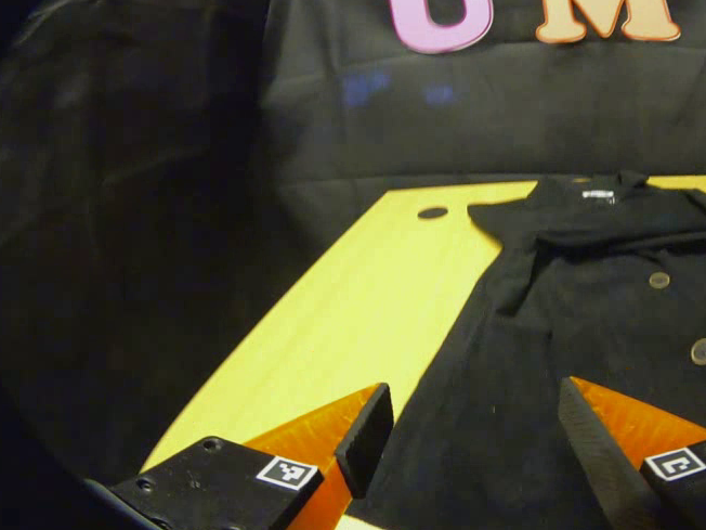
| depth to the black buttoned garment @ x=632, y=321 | 19.8 centimetres. |
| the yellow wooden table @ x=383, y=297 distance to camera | 36.1 centimetres. |
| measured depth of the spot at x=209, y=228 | 70.0 centimetres. |
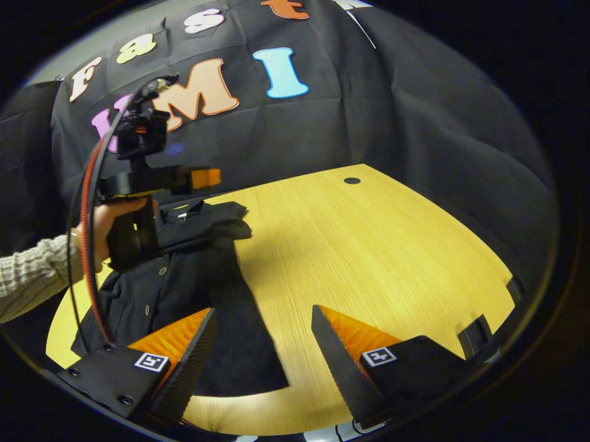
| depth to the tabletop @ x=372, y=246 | 35.5 centimetres. |
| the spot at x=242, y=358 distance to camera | 18.6 centimetres. |
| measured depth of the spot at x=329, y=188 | 59.9 centimetres. |
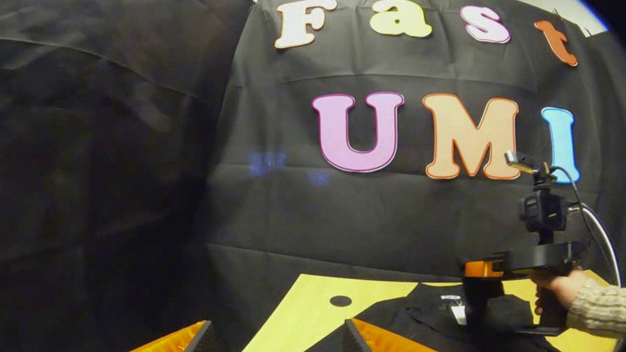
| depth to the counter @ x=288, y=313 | 45.9 centimetres. |
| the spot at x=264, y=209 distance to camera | 89.7 centimetres. |
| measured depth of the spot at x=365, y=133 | 81.9 centimetres. |
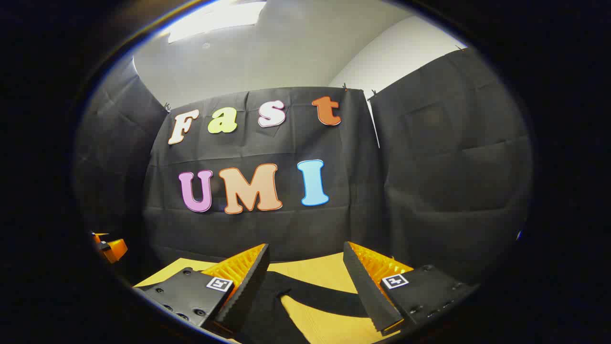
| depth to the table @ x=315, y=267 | 68.2 centimetres. |
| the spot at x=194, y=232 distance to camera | 80.7 centimetres. |
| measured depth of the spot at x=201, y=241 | 80.4 centimetres. |
